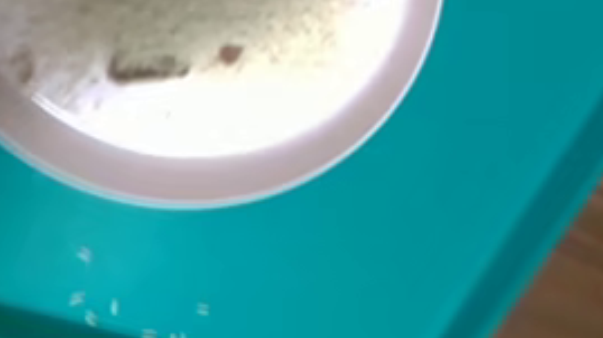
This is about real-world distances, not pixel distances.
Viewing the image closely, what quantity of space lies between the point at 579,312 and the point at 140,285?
0.235 m

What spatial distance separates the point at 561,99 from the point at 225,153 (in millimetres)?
154

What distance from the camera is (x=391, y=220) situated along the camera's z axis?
0.347 metres

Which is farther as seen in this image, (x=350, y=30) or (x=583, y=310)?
(x=583, y=310)

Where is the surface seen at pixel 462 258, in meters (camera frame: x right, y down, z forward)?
(0.082, 0.045, 0.364)

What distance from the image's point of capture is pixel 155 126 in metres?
0.303

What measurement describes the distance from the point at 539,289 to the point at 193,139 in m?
0.204

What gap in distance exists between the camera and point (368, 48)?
11.57 inches

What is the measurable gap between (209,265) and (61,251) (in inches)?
2.51

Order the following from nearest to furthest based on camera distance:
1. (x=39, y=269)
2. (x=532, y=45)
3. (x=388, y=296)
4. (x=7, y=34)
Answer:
(x=7, y=34) → (x=532, y=45) → (x=39, y=269) → (x=388, y=296)

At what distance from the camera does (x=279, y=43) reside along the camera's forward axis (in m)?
0.290

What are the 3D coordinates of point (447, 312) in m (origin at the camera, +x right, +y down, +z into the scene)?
(0.077, 0.075, 0.379)

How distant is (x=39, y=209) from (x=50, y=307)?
0.053 m

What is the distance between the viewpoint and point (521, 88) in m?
0.320

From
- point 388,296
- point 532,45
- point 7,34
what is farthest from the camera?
point 388,296

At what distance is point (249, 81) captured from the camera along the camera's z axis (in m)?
0.297

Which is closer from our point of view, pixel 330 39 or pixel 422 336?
pixel 330 39

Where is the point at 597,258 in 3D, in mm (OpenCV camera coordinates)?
(160, 49, 379)

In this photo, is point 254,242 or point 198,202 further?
point 254,242

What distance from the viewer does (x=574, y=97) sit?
325 millimetres

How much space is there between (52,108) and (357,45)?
121 millimetres

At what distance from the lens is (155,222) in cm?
33.3

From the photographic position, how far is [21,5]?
27.4 cm
